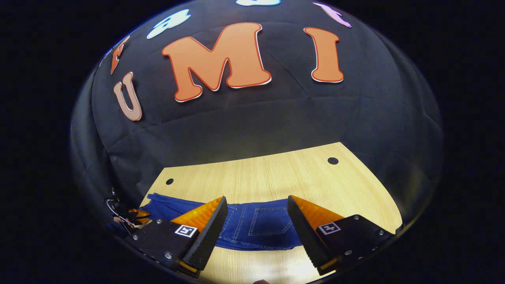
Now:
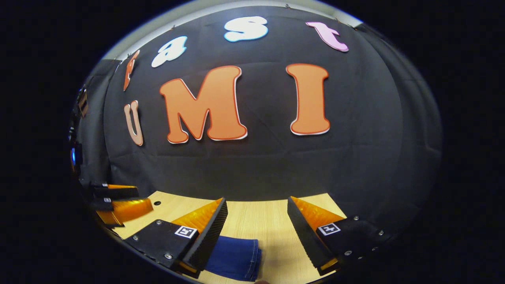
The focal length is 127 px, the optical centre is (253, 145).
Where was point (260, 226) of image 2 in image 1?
[294, 176]
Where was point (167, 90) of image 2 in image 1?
[171, 50]
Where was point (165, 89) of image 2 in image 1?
[169, 49]
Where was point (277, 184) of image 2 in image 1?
[299, 133]
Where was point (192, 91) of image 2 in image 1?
[206, 45]
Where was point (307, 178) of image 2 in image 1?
[325, 126]
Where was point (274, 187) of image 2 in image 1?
[296, 136]
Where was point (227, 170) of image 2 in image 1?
[250, 122]
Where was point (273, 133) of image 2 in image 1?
[296, 80]
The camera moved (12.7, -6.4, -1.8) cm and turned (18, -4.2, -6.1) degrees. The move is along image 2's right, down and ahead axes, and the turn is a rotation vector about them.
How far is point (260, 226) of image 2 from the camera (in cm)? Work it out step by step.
Same point in image 1: (294, 176)
Lens distortion: too large to triangulate
Estimated depth ≈ 37.1 cm
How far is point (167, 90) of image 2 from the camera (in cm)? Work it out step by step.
Same point in image 1: (171, 50)
Lens distortion: too large to triangulate
Estimated depth ≈ 39.3 cm
